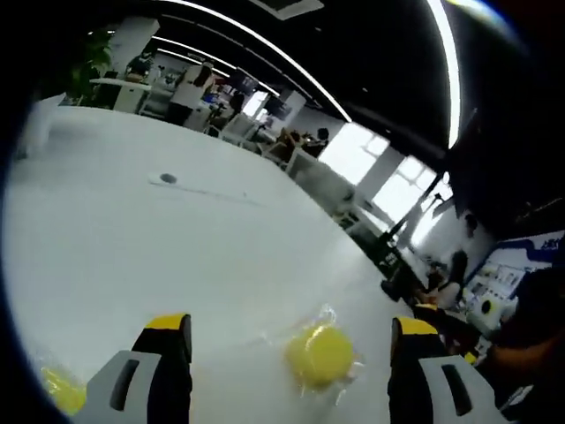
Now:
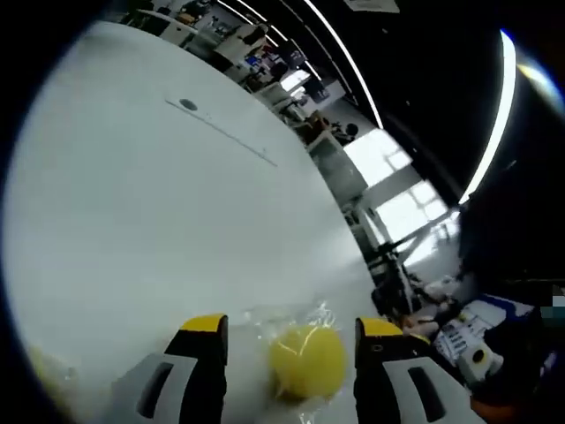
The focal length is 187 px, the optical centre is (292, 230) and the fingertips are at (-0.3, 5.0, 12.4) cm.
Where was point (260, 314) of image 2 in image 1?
[272, 330]
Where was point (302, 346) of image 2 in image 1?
[307, 343]
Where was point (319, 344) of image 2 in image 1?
[322, 338]
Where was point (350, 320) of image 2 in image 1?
[361, 314]
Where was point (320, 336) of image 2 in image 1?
[321, 332]
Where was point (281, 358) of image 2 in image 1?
[293, 356]
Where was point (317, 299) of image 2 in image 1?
[321, 304]
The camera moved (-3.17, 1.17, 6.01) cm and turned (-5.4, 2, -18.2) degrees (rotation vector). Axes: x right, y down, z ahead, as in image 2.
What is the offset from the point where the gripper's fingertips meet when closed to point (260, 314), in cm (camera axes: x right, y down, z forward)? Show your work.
Match in image 1: (272, 330)
Lens distortion: too large to triangulate
Estimated depth: about 16.7 cm
Right of the camera: about -3.1 cm
Down from the camera: about 8.1 cm
From the fingertips = (right, down, depth) - fingertips = (-3.1, 8.1, 16.7) - (-0.3, 5.0, 12.4) = (-2.8, 3.1, 4.3) cm
If I closed now, would that point be between the fingertips? no
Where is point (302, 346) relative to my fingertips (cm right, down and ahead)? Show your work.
Match in image 1: (307, 343)
Lens distortion: too large to triangulate
Estimated depth: about 13.5 cm
Right of the camera: about 0.8 cm
Down from the camera: about 9.7 cm
From the fingertips = (right, down, depth) - fingertips = (0.8, 9.7, 13.5) - (-0.3, 5.0, 12.4) = (1.1, 4.7, 1.1) cm
If I closed now, would that point be between the fingertips? no
